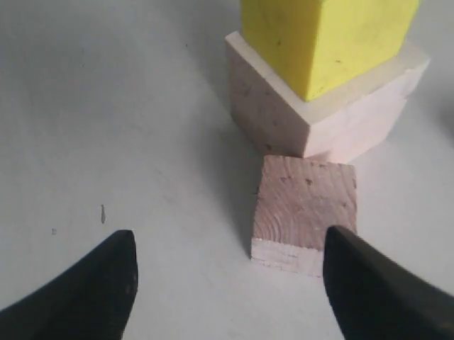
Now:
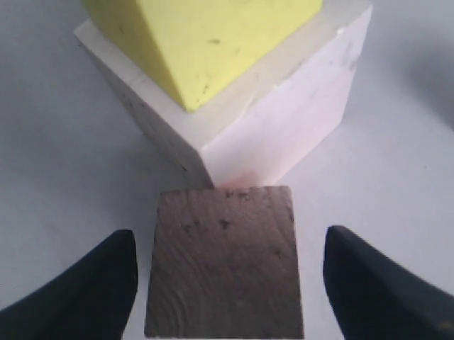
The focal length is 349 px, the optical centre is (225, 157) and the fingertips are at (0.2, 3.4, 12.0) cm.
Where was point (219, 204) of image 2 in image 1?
[306, 168]
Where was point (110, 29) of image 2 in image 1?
[261, 41]
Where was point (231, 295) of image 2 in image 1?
[310, 223]
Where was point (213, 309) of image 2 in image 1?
[298, 229]
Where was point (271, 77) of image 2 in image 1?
[360, 90]
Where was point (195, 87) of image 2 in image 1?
[316, 86]
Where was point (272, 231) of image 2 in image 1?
[341, 191]
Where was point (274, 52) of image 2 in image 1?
[363, 75]
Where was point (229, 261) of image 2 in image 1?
[310, 204]
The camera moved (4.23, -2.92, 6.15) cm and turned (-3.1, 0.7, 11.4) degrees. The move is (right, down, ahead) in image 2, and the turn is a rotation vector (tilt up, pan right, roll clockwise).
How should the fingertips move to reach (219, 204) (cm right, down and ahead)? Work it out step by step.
Same point in image 1: (306, 168)
Lens distortion: small
With the camera's turn undone = (306, 168) rotated by (3.1, -0.7, -11.4) degrees = (300, 133)
Shift in x = 300 - 219 = 81 px
Pixels from centre = 300 - 225 = 75 px
Depth = (focal length × move right - pixels from centre × move ahead) / shift = (349 × 4.23 - 75 × 6.15) / 81 = (1476.27 - 461.25) / 81 = 1015.02 / 81 = 12.5 cm
Right of the camera = (x - centre x) × depth / focal length = (219 - 225) × 12.5 / 349 = -0.2 cm
Down from the camera = (y - centre y) × depth / focal length = (204 - 157) × 12.5 / 349 = 1.7 cm
Offset = (right, down, depth) - fingertips = (-0.2, 1.7, 12.5) - (0.2, 3.4, 12.0) = (-0.4, -1.7, 0.5) cm
If I closed now, would that point be between the fingertips? maybe
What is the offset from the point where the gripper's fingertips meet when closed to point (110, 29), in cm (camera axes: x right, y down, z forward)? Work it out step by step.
Same point in image 1: (261, 41)
Lens distortion: small
With the camera's turn undone = (261, 41) rotated by (3.1, -0.7, -11.4) degrees = (231, 15)
Shift in x = 231 - 110 = 121 px
Pixels from centre = 231 - 225 = 6 px
Depth = (focal length × move right - pixels from centre × move ahead) / shift = (349 × 4.23 - 6 × 6.15) / 121 = (1476.27 - 36.9) / 121 = 1439.37 / 121 = 11.9 cm
Right of the camera = (x - centre x) × depth / focal length = (110 - 225) × 11.9 / 349 = -3.9 cm
Down from the camera = (y - centre y) × depth / focal length = (29 - 157) × 11.9 / 349 = -4.4 cm
Offset = (right, down, depth) - fingertips = (-3.9, -4.4, 11.9) - (0.2, 3.4, 12.0) = (-4.1, -7.8, -0.1) cm
If I closed now, would that point be between the fingertips? no
